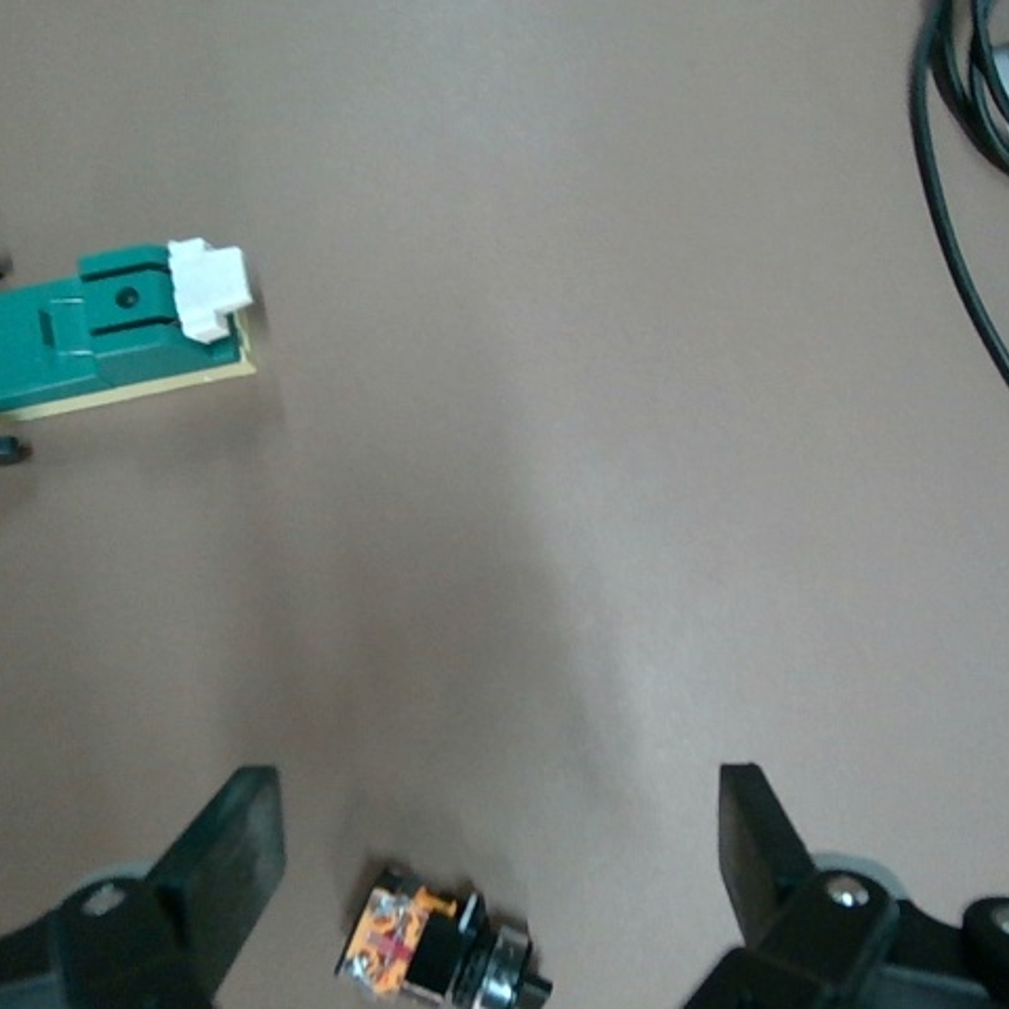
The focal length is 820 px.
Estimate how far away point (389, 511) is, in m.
0.345
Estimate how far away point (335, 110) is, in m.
0.364
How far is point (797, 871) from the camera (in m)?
0.116
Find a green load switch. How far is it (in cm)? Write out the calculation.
Position in the image: (146, 324)
Edge pixels: (72, 278), (98, 404)
Apparent span = sqrt((98 - 72)**2 + (404 - 278)**2) = 129 px
Actual span ~ 5.0 cm
Depth = focal length * actual span / apparent span = 820 * 5.0 / 129 = 31.8 cm
